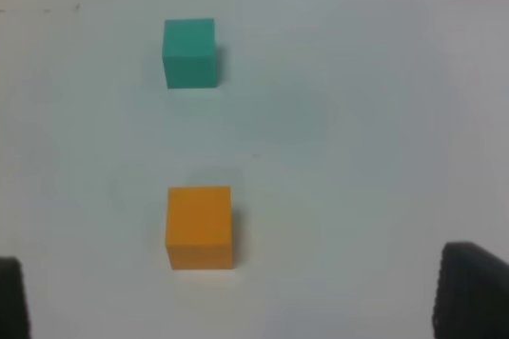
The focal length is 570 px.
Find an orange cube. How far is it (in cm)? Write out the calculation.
Pixel: (200, 226)
Edge pixels: (199, 187), (199, 269)
Size in the image = 269 - 187 = 82 px
Physical size ≈ 5.2 cm
Depth = focal length × physical size / size in the image = 570 × 5.2 / 82 = 36.1 cm
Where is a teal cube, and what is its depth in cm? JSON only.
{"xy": [190, 52], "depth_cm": 44.1}
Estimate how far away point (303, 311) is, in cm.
35.1
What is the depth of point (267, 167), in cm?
41.9
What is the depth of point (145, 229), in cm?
39.2
